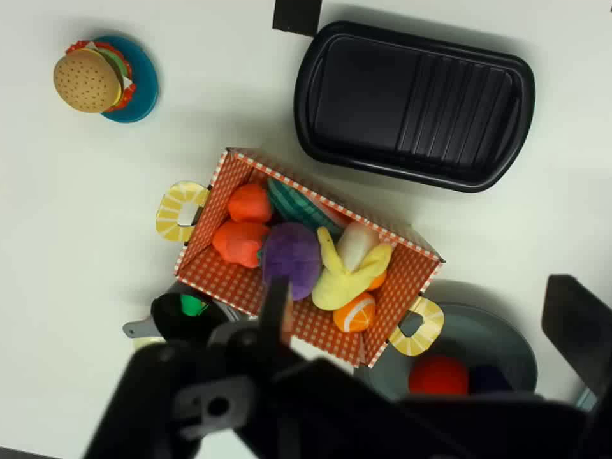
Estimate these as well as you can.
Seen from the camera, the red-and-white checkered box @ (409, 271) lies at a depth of 21.7 in.
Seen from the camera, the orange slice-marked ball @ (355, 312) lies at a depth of 22.2 in.
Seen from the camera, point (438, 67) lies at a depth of 20.2 in.
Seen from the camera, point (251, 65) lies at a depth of 21.6 in.
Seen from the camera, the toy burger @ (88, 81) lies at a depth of 20.3 in.
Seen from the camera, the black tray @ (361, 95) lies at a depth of 21.3 in.
